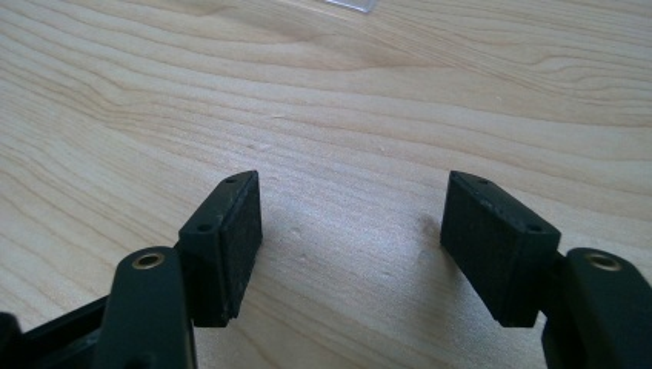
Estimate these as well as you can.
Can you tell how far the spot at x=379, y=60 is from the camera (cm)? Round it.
15cm
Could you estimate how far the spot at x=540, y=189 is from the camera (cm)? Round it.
12cm
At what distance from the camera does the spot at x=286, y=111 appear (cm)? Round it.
14cm
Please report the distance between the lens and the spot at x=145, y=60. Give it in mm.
150mm
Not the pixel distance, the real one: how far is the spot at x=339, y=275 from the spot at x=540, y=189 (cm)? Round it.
8cm
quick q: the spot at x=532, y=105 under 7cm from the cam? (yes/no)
no
